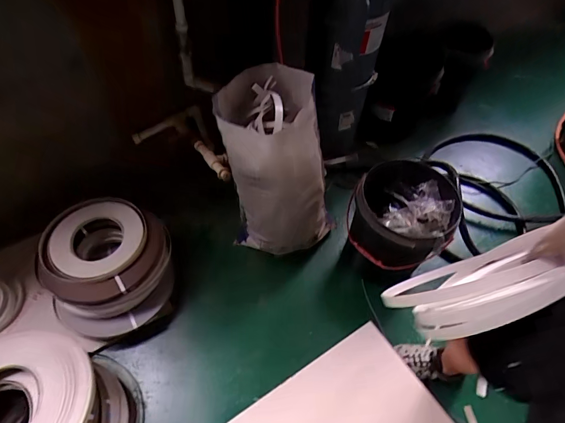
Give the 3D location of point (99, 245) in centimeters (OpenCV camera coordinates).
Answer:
(-68.5, 12.6, 143.4)

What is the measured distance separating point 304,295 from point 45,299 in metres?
0.995

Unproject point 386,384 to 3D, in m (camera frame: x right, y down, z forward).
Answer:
(0.310, 0.518, 1.142)

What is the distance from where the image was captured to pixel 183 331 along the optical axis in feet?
4.622

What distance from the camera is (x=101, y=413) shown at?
108.6 centimetres

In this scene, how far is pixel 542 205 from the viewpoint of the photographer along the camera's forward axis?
1.811 m

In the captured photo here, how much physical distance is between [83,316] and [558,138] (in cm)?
264.1

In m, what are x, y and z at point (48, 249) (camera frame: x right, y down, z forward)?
(-0.781, 0.128, 1.276)

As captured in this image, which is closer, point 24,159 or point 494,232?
point 24,159

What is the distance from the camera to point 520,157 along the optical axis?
208.9cm

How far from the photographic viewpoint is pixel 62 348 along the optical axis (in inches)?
44.04

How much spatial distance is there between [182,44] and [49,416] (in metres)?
1.211

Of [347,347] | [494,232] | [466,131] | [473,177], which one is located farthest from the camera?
[466,131]

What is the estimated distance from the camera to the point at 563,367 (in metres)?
0.417

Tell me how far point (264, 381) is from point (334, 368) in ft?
1.031

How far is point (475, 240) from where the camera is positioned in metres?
1.718

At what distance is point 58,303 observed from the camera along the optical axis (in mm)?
1267

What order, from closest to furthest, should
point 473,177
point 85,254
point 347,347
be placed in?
point 347,347, point 85,254, point 473,177

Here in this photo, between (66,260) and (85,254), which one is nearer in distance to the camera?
(66,260)

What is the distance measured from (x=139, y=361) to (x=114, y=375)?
3.35 inches

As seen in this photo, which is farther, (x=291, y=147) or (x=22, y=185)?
(x=22, y=185)

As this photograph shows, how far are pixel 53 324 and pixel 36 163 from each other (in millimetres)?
584

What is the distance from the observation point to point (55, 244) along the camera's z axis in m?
1.288
